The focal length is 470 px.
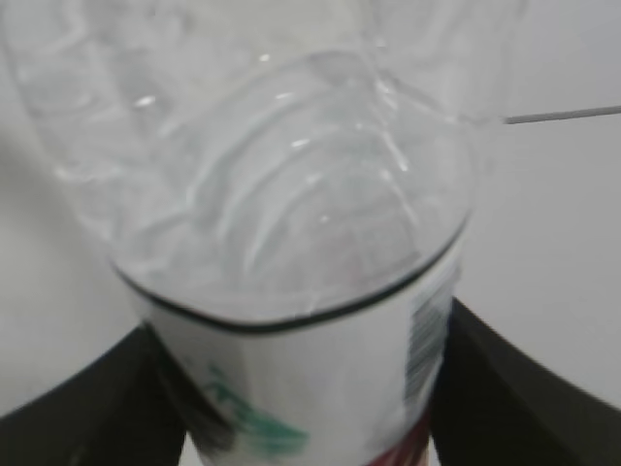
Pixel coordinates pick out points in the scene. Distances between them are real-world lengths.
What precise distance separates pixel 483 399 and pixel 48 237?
20.4 cm

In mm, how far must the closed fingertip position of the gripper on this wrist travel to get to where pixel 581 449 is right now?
72

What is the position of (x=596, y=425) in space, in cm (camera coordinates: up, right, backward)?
(-2.8, 3.7, -6.3)

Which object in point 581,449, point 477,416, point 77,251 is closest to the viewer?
point 581,449

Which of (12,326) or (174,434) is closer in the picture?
(174,434)

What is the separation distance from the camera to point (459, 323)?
9.5 cm

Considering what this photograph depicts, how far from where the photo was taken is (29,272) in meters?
0.21

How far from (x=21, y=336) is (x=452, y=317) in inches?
7.44

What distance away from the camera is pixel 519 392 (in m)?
0.07

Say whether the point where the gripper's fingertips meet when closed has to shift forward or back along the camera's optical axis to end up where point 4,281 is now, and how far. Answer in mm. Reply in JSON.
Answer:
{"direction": "forward", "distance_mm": 78}

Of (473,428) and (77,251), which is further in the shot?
(77,251)

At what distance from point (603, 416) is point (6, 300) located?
214 millimetres

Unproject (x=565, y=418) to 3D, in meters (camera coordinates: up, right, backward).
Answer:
(-0.028, 0.034, -0.065)

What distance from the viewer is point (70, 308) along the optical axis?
0.23 meters

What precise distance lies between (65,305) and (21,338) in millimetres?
23

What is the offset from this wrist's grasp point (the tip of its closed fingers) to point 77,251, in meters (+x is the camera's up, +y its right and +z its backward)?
(0.008, -0.112, -0.109)

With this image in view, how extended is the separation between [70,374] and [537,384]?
0.703 ft

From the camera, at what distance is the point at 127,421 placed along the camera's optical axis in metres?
0.07

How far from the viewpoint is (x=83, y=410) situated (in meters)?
0.07

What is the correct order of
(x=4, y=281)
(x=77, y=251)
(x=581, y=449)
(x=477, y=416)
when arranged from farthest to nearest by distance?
(x=77, y=251) → (x=4, y=281) → (x=477, y=416) → (x=581, y=449)

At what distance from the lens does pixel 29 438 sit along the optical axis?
62mm

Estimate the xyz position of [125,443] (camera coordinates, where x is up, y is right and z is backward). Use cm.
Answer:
(-3.5, -2.8, -7.3)

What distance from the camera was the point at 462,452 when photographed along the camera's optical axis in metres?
0.09

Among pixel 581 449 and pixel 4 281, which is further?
pixel 4 281

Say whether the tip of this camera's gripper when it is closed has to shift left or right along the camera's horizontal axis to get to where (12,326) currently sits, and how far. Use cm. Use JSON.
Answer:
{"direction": "left", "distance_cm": 12.5}

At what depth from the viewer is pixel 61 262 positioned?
22.3cm

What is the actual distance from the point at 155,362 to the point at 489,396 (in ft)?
0.19
